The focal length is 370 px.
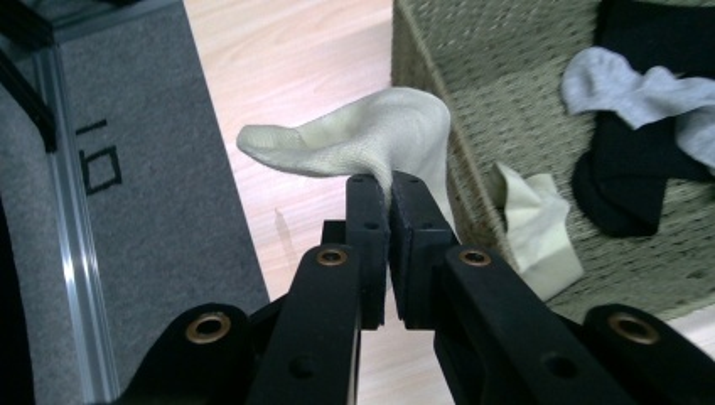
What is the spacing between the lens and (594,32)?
0.358 meters

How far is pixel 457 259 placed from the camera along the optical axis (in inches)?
3.00

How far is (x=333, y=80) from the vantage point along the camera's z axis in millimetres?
372

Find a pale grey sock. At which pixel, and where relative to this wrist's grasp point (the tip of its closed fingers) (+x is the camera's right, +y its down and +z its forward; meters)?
(633, 80), offset (0.246, -0.116, 0.225)

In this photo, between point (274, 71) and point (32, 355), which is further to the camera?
point (32, 355)

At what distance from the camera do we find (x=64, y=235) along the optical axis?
3.379 feet

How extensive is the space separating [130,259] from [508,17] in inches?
42.03

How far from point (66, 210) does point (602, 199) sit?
127.7 cm

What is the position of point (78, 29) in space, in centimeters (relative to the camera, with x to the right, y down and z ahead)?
(-88.4, -54.8, 114.9)

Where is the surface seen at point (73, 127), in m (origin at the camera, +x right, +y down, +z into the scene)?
(-0.853, -0.226, 1.088)

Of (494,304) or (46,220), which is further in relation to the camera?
(46,220)

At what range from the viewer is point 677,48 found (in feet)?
1.122

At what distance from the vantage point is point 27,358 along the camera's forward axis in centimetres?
97.0

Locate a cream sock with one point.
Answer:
[371,139]

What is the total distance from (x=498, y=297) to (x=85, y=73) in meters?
1.426

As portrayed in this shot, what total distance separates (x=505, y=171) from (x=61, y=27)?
4.810 ft

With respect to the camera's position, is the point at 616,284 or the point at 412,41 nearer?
the point at 412,41

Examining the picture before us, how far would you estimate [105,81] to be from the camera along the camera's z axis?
110.9 cm

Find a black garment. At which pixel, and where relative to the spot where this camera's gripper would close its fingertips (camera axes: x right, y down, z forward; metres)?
[646,152], offset (0.244, -0.046, 0.207)

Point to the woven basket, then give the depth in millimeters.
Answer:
(473, 110), 352 millimeters

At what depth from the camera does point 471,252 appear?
78 millimetres
